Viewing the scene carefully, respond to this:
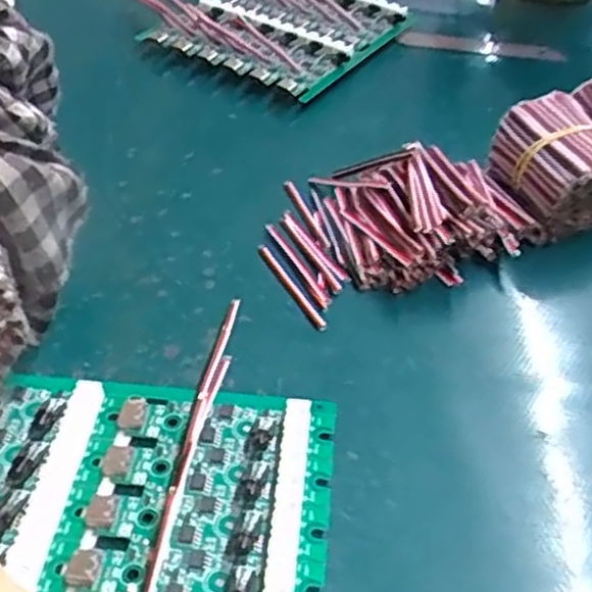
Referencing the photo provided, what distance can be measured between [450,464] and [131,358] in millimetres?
107

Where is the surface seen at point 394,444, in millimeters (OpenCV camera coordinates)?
(29, 44, 220)

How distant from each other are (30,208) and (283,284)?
97 millimetres

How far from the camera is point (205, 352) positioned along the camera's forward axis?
248 millimetres

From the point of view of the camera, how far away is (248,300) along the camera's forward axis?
0.871ft

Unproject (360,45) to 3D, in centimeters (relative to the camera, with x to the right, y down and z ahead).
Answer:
(3.4, -13.1, 39.0)

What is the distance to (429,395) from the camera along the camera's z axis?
0.232 metres

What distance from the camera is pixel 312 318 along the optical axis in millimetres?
260

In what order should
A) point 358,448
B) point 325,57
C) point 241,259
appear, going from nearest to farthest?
point 358,448, point 241,259, point 325,57

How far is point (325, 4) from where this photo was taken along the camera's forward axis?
0.417 metres

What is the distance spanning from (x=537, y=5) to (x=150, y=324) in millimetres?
332

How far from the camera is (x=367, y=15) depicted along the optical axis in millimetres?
417

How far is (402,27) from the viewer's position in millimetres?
414

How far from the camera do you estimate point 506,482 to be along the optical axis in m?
0.210

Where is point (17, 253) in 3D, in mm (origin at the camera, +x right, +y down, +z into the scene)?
(-77, -12, 208)

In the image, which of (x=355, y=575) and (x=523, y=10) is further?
(x=523, y=10)

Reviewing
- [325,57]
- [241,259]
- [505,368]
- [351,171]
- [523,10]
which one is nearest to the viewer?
[505,368]

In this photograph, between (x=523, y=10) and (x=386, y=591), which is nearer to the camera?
(x=386, y=591)

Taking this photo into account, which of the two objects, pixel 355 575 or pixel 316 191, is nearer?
pixel 355 575

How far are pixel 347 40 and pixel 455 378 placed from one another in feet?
0.723

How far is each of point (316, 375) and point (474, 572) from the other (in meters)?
0.077

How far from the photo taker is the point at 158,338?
251mm

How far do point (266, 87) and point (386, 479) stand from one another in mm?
223
